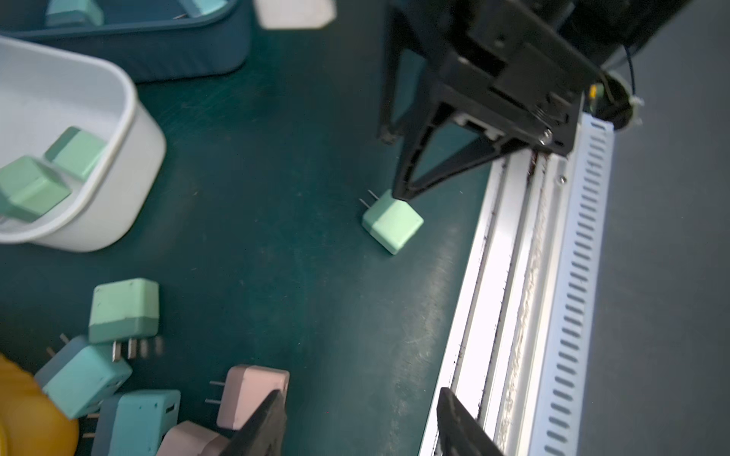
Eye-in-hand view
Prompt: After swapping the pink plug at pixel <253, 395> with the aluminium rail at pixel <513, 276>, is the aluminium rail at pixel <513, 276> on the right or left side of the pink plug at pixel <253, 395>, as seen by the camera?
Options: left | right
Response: left

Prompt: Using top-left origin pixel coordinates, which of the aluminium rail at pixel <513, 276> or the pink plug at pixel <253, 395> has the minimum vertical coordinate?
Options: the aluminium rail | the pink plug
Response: the aluminium rail

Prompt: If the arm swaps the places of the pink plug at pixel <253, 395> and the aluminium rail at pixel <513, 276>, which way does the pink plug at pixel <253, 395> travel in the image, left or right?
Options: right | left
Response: right

